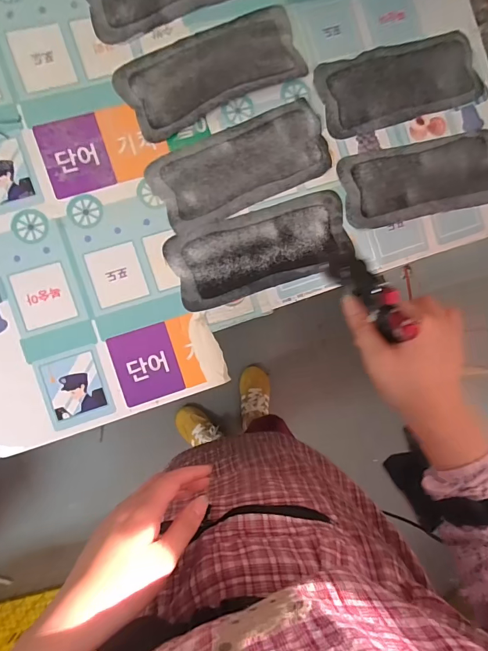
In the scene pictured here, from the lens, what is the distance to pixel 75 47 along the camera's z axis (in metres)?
0.464

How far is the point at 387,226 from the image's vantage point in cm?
49.7

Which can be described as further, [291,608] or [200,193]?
[200,193]

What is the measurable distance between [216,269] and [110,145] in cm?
19.1

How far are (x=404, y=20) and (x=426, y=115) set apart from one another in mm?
122

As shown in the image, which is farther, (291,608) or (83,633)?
(83,633)

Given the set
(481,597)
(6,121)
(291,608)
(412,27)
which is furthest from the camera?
(412,27)

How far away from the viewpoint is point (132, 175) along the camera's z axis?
0.467 metres

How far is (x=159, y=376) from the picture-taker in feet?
1.525

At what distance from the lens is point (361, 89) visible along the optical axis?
0.484m

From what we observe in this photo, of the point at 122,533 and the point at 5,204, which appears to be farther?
the point at 5,204

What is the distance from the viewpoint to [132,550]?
0.849 ft

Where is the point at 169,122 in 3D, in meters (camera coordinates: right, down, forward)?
(-0.087, -0.240, 0.469)

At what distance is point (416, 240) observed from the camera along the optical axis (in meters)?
0.501

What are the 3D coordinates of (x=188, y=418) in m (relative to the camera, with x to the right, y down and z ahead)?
(-0.170, 0.290, 1.161)

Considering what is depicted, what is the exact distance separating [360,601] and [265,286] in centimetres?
35.2

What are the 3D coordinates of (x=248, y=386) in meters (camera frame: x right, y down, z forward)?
(0.017, 0.196, 1.188)

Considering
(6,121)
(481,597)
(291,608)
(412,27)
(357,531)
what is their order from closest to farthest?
(291,608) < (481,597) < (357,531) < (6,121) < (412,27)

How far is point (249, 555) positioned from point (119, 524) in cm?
10.8

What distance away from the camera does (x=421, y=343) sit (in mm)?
301

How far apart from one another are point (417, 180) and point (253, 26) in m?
0.275

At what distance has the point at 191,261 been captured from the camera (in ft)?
1.533

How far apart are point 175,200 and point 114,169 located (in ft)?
0.256
